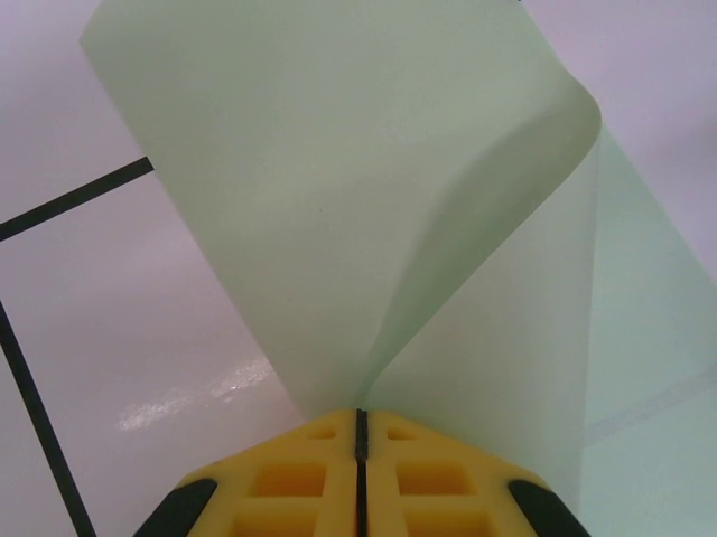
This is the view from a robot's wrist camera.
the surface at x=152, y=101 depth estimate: 107 mm
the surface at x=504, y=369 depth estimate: 101 mm
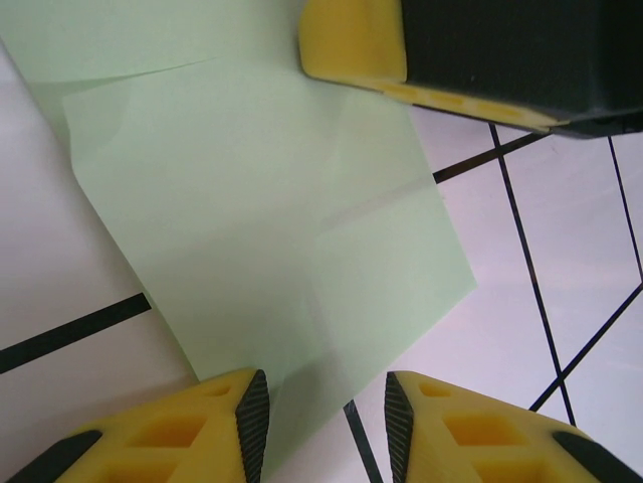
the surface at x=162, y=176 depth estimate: 87 mm
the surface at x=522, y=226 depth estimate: 160 mm
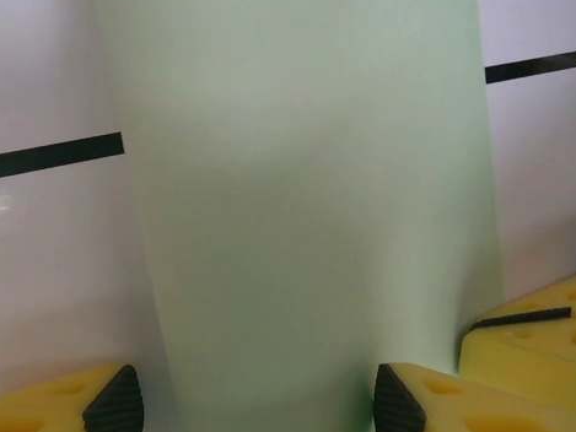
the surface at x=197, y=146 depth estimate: 89 mm
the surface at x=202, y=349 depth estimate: 95 mm
